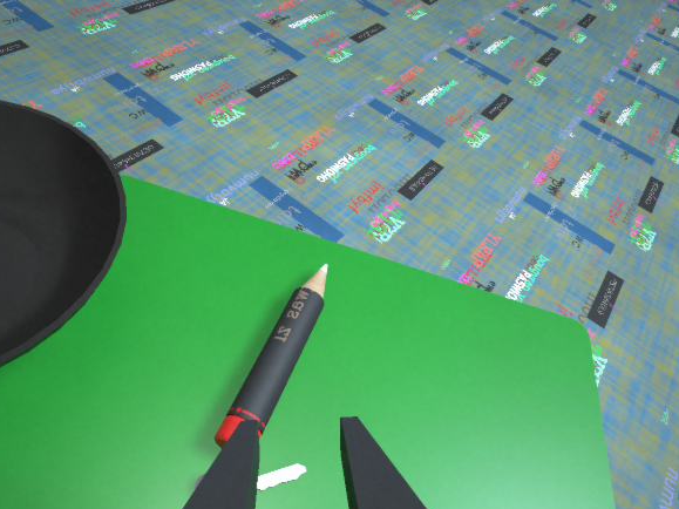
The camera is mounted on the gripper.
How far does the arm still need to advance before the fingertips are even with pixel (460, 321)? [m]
0.170

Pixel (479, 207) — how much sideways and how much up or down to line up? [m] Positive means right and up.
[0.140, 0.014]

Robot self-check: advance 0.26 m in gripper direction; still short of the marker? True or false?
False.

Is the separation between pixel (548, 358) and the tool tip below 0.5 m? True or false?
True.

